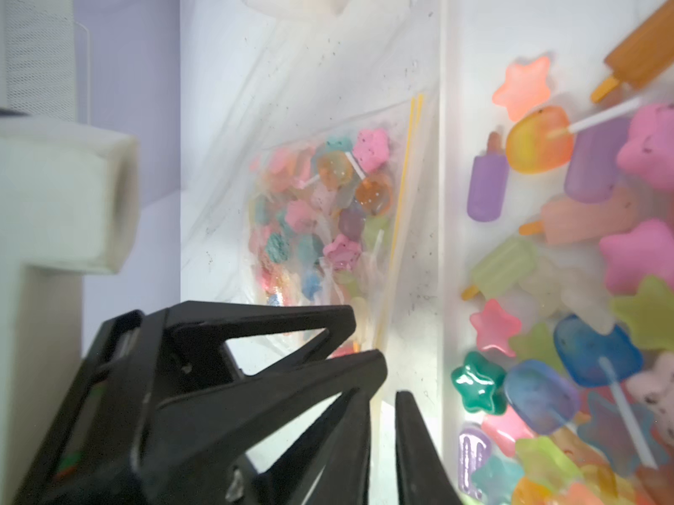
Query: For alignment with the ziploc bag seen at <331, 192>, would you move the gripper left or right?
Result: Left
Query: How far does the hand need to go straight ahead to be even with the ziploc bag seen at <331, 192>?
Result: 5.0 inches
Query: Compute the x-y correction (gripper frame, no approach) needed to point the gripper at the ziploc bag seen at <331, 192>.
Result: Left by 1.3 inches; up by 1.3 inches
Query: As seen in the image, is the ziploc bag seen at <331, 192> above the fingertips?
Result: Yes
